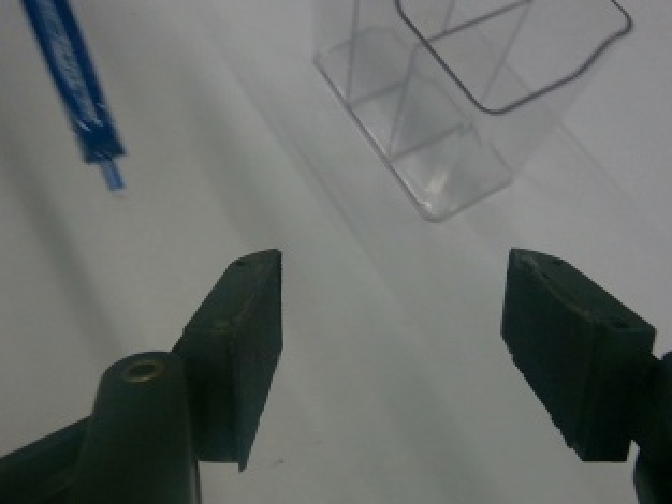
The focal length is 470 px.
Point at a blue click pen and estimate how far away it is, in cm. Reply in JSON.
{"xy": [56, 37], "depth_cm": 12.6}
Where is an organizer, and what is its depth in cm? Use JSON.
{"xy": [451, 99], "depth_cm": 16.8}
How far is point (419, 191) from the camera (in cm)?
24.3
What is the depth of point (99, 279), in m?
0.216
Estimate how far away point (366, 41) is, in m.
0.203
